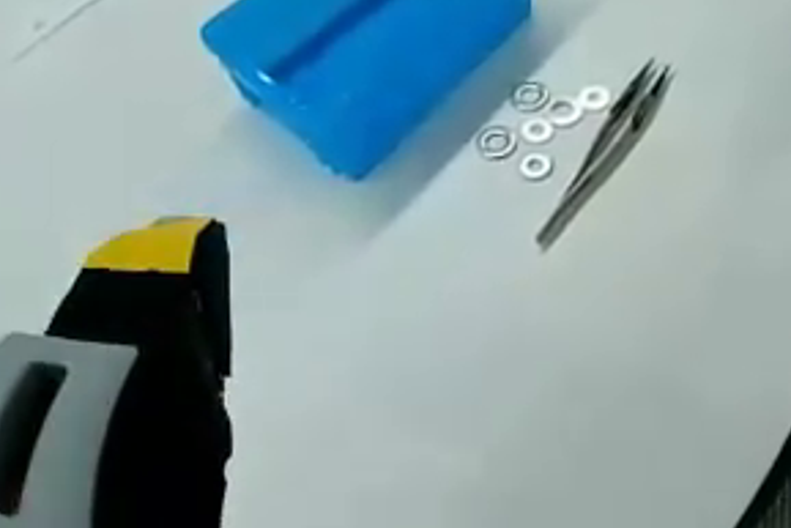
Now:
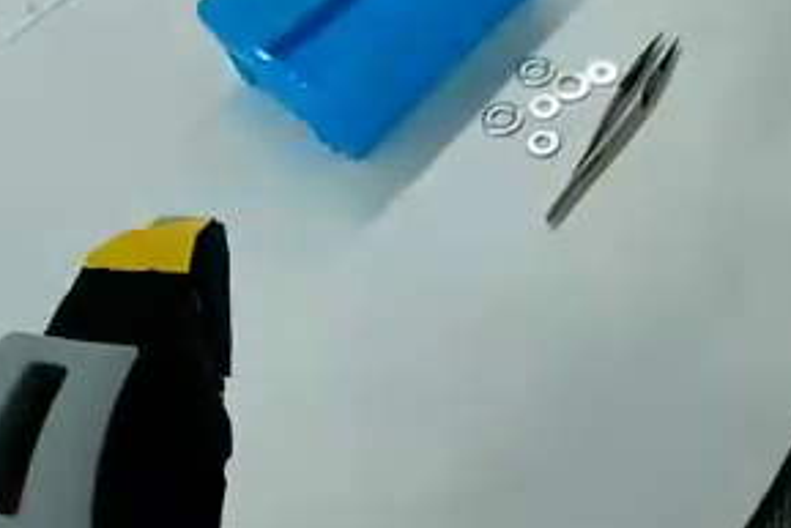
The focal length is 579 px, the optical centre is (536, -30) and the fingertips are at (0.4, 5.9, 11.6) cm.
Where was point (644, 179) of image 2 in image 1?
[636, 202]
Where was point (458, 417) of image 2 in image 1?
[452, 429]
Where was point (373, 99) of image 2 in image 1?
[372, 122]
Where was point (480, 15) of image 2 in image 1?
[476, 40]
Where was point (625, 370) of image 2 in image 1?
[613, 387]
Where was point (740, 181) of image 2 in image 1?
[729, 206]
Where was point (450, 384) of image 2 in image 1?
[444, 398]
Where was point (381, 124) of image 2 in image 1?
[380, 146]
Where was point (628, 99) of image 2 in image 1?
[619, 124]
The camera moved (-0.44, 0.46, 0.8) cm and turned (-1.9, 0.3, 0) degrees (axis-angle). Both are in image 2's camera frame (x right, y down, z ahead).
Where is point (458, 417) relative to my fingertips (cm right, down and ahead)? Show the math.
Match in image 1: (452, 429)
Lens distortion: too large to triangulate
Estimated depth ≈ 15.6 cm
Right of the camera ≈ -2.7 cm
Down from the camera ≈ 15.6 cm
From the fingertips = (right, down, depth) - fingertips = (-2.7, 15.6, 15.6) - (0.4, 5.9, 11.6) = (-3.1, 9.7, 4.0) cm
If I closed now, would that point be between the fingertips? no
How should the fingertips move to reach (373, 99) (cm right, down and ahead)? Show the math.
Match in image 1: (372, 122)
Lens distortion: small
Corrected for the turn = (372, 122) rotated by (1.9, -0.3, 0) degrees = (370, 102)
Disparity in x = 370 - 373 = -3 px, too small to triangulate
Estimated depth ≈ 24.7 cm
Right of the camera ≈ -7.3 cm
Down from the camera ≈ 5.8 cm
From the fingertips = (right, down, depth) - fingertips = (-7.3, 5.8, 24.7) - (0.4, 5.9, 11.6) = (-7.7, -0.1, 13.1) cm
If I closed now, would that point be between the fingertips? no
